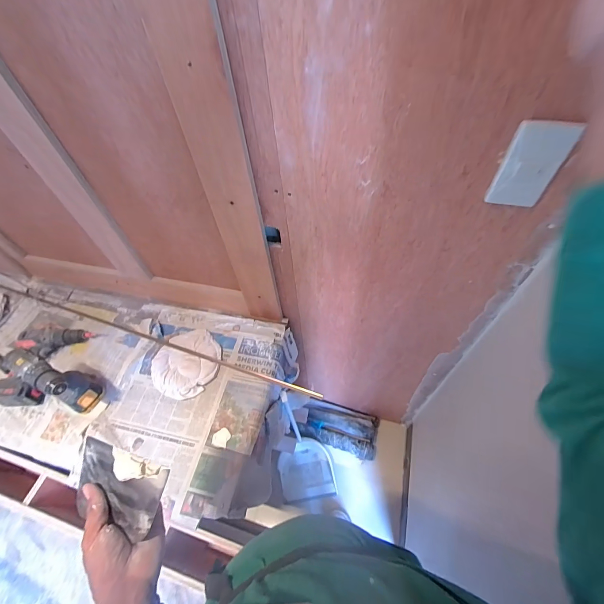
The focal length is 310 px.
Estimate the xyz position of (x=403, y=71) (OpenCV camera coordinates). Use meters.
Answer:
(0.128, -0.291, 0.395)

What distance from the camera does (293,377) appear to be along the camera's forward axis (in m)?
1.040

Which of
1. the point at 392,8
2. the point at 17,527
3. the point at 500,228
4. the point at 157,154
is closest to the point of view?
the point at 392,8

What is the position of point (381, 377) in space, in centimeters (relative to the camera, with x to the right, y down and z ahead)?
(29.7, 28.2, 117.0)

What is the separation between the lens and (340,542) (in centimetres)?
39.3

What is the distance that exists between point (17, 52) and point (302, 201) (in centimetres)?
51.1

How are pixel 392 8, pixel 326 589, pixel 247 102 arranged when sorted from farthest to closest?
pixel 247 102
pixel 392 8
pixel 326 589

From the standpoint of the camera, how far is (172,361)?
2.947 ft

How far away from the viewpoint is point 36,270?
1167 mm

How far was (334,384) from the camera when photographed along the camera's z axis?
1337 millimetres

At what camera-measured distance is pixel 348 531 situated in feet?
1.358

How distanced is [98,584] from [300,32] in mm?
693

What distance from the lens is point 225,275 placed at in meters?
0.854

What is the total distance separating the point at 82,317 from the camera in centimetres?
105.0

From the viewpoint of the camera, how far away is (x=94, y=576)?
357 mm

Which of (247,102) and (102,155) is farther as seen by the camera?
(102,155)

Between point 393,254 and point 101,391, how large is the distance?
847 mm

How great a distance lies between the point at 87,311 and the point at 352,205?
0.973 metres

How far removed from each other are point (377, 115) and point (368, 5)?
0.118 metres

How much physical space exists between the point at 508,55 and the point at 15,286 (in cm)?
152.7

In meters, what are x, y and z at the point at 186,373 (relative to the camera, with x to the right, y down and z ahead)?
(-0.321, 0.199, 0.870)

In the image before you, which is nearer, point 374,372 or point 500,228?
point 500,228
